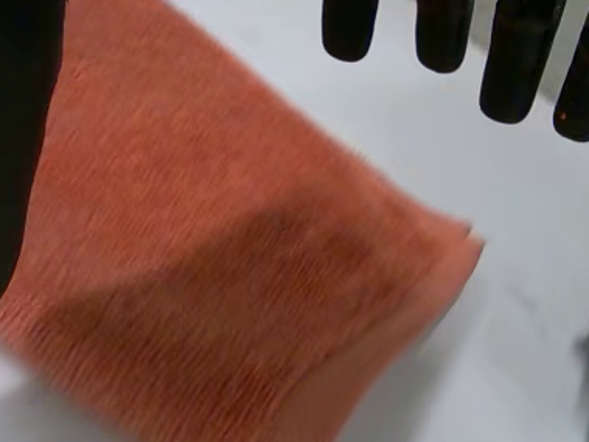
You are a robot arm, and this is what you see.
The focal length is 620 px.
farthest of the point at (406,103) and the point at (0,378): point at (406,103)
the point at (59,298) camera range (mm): 173
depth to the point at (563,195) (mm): 429
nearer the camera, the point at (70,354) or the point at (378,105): point at (70,354)
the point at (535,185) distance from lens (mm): 415
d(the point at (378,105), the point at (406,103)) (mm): 34
